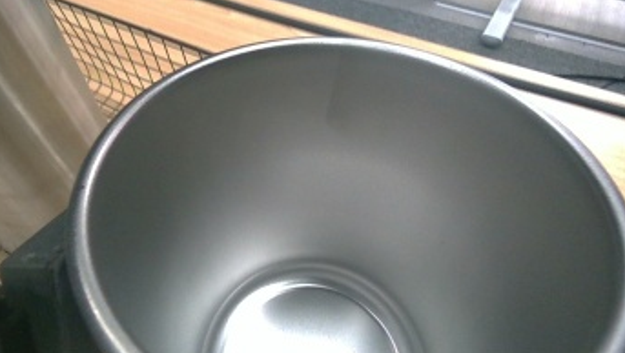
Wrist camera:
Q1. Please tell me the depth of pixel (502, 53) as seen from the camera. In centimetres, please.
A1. Maybe 148.9 cm.

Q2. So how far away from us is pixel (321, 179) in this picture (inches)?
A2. I'd say 4.8 in.

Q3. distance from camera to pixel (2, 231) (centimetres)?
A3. Looks like 19.2 cm.

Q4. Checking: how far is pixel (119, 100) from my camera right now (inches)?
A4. It's 11.7 in away.

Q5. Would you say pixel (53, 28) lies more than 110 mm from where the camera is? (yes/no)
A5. Yes

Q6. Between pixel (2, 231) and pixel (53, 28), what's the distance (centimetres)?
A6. Roughly 10.8 cm in a straight line.

